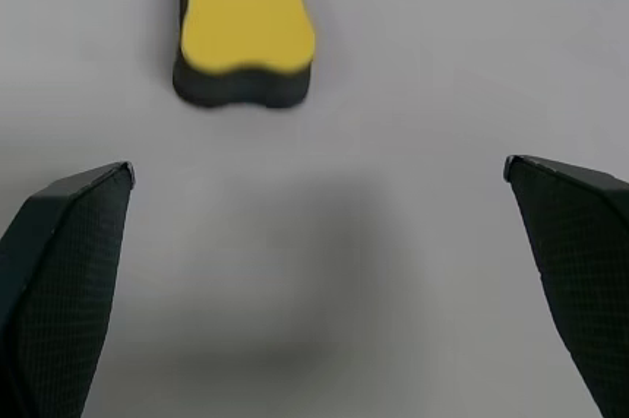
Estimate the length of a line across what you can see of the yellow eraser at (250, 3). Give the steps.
Actual span ≈ 3.1 cm
Edge pixels: (182, 3), (302, 3)
Span in pixels = 302 - 182 = 120 px
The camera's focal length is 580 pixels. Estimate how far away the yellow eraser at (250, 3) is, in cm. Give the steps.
Depth = focal length * actual span / span in pixels = 580 * 3.1 / 120 = 15.0 cm
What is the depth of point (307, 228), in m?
0.140
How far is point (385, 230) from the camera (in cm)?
14.1
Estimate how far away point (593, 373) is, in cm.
7.7
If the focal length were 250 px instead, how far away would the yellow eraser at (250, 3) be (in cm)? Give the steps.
Depth = focal length * actual span / span in pixels = 250 * 3.1 / 120 = 6.5 cm
